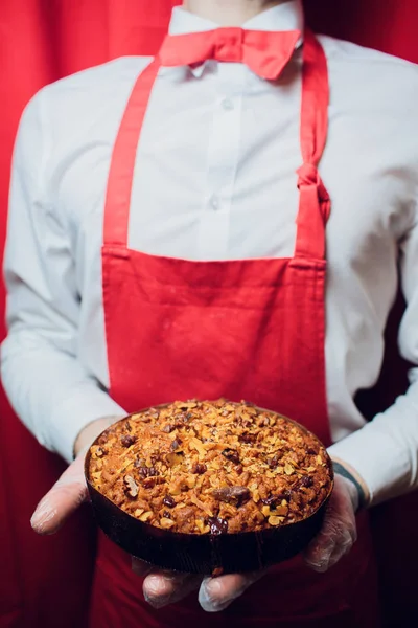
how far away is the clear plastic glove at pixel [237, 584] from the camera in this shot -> 71.4 cm.
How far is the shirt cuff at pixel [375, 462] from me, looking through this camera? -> 86.4 cm.
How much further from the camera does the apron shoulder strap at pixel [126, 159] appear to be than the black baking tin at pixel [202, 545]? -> 20.5 cm.
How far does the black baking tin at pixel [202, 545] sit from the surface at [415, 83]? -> 48.3 cm.
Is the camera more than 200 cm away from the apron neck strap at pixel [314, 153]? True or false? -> False.
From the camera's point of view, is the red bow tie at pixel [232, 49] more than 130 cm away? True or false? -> False.
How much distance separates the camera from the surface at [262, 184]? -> 87.3 cm.
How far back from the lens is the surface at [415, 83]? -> 87.5 cm.
